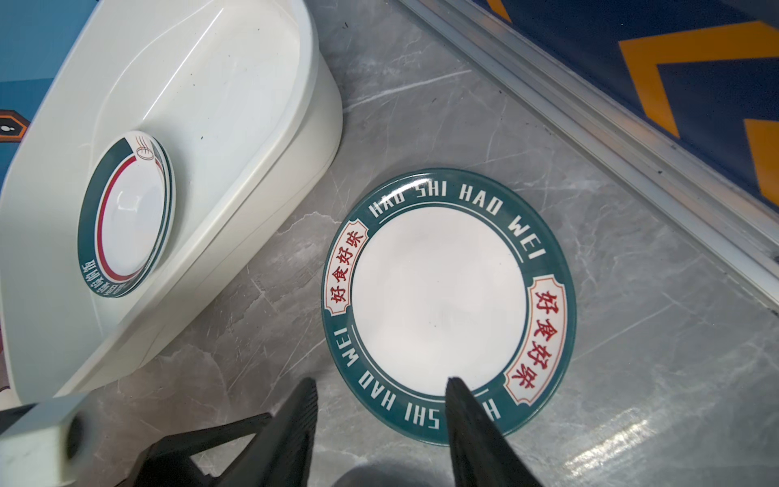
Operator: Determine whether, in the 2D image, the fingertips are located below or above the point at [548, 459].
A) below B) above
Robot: B)
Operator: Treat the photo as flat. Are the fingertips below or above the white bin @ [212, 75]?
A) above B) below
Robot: B)
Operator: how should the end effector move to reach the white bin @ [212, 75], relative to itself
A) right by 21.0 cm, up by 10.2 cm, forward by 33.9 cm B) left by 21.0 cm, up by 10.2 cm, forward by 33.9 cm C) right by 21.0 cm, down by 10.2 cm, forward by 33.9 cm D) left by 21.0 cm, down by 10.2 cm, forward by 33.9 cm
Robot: B)
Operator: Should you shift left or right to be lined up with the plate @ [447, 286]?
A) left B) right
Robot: B)
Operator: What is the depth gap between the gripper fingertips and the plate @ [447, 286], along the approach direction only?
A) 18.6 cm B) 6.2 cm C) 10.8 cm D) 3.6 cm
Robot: C)
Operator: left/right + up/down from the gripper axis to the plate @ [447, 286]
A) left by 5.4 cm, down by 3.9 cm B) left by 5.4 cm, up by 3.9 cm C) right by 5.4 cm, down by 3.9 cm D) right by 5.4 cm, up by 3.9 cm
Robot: C)
